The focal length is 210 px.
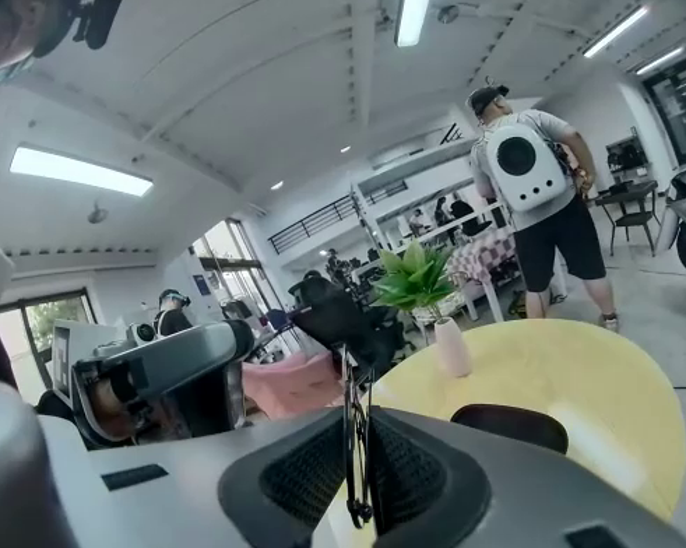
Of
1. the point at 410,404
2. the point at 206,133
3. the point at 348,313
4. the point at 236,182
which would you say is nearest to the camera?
the point at 410,404

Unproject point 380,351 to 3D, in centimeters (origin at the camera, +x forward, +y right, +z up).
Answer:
(128.4, 24.1, -49.8)

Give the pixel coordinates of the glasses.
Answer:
(355,436)

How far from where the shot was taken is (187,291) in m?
3.440

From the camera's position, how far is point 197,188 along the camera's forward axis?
2.333 metres

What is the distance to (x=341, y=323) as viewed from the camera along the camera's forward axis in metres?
1.233

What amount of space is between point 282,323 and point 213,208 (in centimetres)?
257.2

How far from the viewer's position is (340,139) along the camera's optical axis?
2815mm

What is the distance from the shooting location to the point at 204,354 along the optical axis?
10.9 cm

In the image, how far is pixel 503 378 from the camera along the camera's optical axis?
0.981 feet

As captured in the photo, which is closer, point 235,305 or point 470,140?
point 470,140

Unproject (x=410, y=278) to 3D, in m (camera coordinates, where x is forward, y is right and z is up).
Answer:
(0.330, 0.108, -0.007)

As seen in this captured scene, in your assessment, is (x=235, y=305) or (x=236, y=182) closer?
(x=236, y=182)

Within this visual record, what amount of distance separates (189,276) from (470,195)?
254.45 inches

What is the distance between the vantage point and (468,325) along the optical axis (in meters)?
1.844

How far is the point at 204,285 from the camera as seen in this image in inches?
155.12

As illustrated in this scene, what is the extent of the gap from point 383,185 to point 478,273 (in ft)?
5.703

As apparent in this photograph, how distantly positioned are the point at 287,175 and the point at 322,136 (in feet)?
2.425
